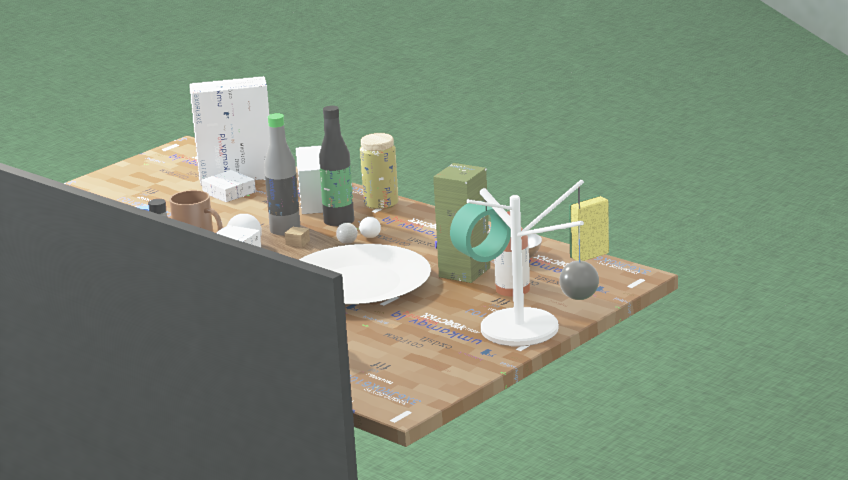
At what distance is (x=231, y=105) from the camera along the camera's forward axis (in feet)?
13.410

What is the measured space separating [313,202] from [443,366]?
0.742 meters

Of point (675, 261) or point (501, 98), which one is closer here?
point (675, 261)

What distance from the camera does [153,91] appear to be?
7.424 m

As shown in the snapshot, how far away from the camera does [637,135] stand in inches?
264.80

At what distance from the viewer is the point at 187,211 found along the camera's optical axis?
12.379ft

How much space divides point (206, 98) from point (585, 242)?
0.988m

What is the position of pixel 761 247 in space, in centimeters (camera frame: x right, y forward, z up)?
(97.0, 581.6, -2.2)

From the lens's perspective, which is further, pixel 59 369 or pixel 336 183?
pixel 336 183

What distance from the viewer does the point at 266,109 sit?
410.2 centimetres

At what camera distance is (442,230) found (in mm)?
3612

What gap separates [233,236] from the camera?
12.090 ft

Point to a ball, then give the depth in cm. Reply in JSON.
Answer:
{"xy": [370, 227], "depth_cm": 381.6}

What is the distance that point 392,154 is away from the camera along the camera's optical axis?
3937 millimetres

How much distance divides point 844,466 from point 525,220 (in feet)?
5.583

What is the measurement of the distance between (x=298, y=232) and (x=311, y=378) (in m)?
0.842

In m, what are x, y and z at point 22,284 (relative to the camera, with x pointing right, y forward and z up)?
(-0.687, 3.460, -0.076)
